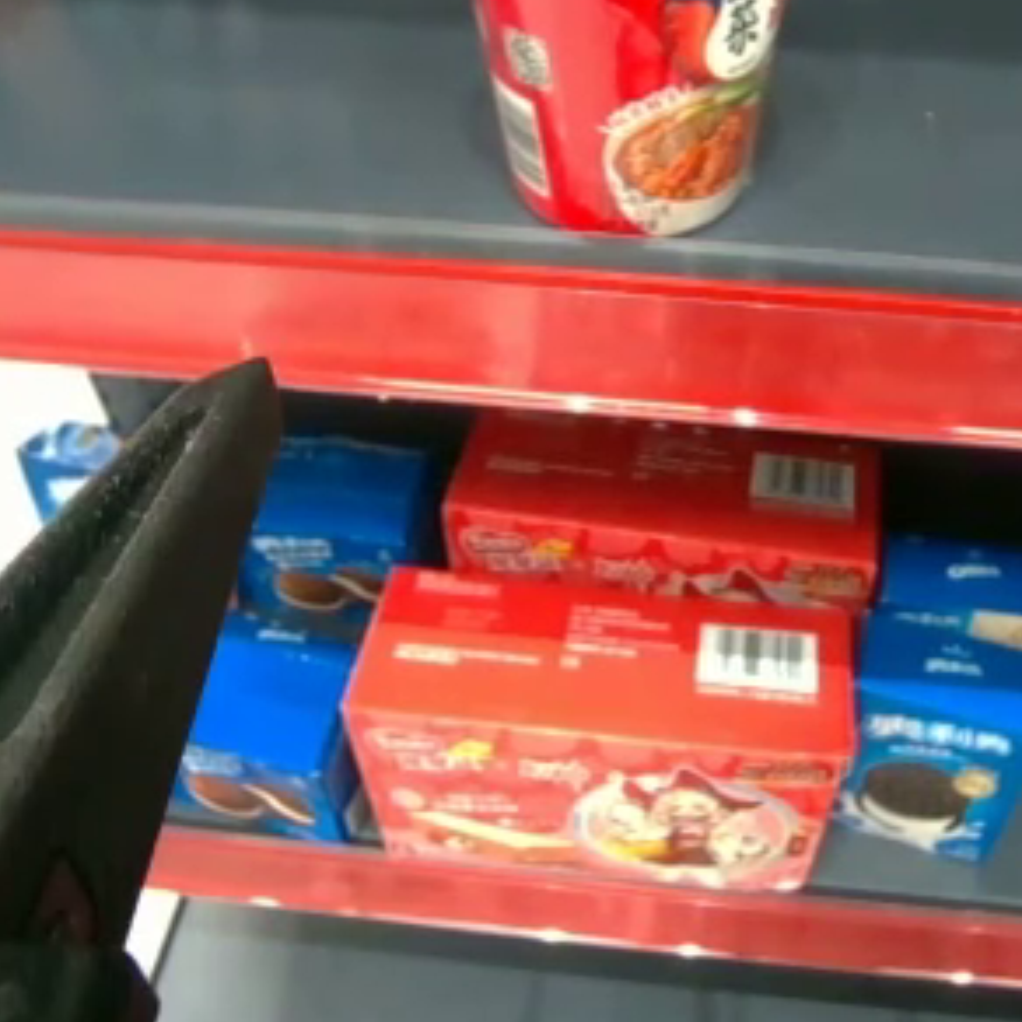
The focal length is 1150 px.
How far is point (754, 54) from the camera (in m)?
0.30
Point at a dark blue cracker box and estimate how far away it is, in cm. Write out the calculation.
Location: (267, 775)
Edges: (257, 830), (303, 646)
Apparent size = √((303 - 257)² + (830 - 646)²) = 190 px
Real size ≈ 10.7 cm
Distance from the camera = focal length × real size / apparent size = 1150 × 10.7 / 190 = 64.8 cm
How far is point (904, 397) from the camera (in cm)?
30.9
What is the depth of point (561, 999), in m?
0.89
